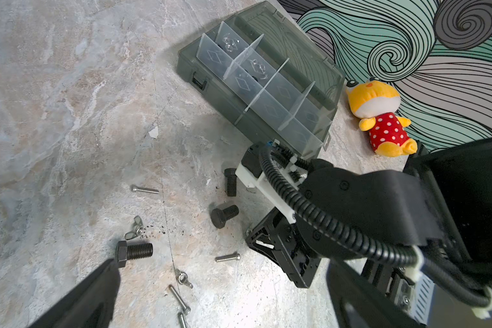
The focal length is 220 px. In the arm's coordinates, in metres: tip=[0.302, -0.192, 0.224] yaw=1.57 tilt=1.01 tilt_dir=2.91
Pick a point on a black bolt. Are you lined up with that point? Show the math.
Black bolt: pixel (220, 215)
Going straight down, the gripper lands at: (165, 265)
Offset right in the image ≈ 0.066 m
Offset up in the image ≈ 0.058 m
Image right, in the arm's axes = (cos(yaw), sin(yaw)) = (cos(1.57), sin(1.57)) = (0.001, 1.000)
Image up, in the arm's axes = (-sin(yaw), cos(yaw)) = (-1.000, 0.001)
Move = offset right × image right + offset up × image up = 0.066 × (0.001, 1.000) + 0.058 × (-1.000, 0.001) = (-0.058, 0.066) m
New position = tip + move = (0.302, -0.192) + (-0.058, 0.066) = (0.244, -0.126) m
Length of the move = √((-0.058)² + 0.066²) = 0.088 m
Lined up (within 0.02 m)? 0.088 ≥ 0.02, so no
